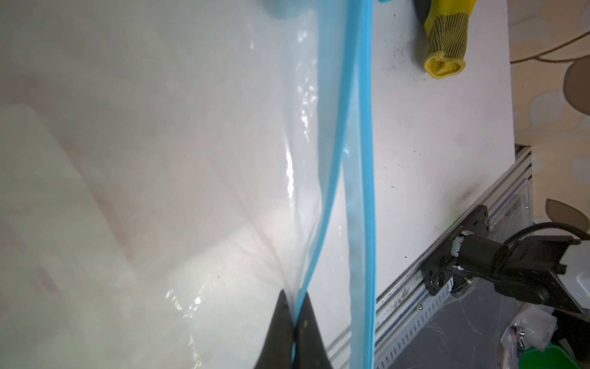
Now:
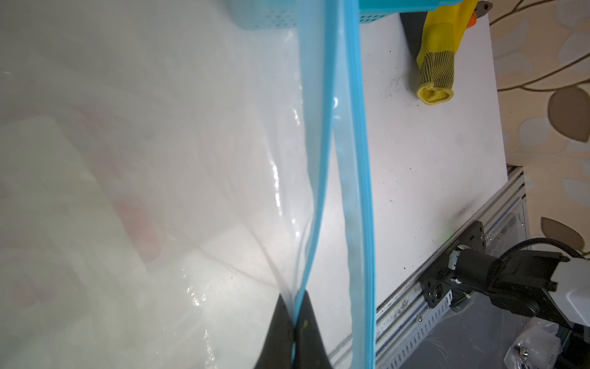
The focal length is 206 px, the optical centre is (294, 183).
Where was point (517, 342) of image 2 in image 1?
[514, 322]
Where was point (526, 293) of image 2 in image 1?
[535, 282]
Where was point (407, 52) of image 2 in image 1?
[414, 16]
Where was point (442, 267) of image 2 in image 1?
[444, 254]
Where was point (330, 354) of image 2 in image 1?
[328, 349]
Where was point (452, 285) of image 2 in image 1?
[454, 271]
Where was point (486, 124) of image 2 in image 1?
[497, 101]
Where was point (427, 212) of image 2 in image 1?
[430, 198]
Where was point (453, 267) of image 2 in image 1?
[455, 254]
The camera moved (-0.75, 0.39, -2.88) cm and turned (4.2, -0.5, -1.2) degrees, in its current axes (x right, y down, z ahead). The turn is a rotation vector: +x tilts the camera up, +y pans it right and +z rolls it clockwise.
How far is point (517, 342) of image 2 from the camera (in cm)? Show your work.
Same point in image 1: (514, 322)
Lens distortion: small, but non-square pixels can throw off triangulation
Estimated depth: about 55.7 cm
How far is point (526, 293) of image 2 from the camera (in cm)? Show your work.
Same point in image 1: (535, 282)
Lens distortion: small, but non-square pixels can throw off triangulation
Estimated depth: about 29.4 cm
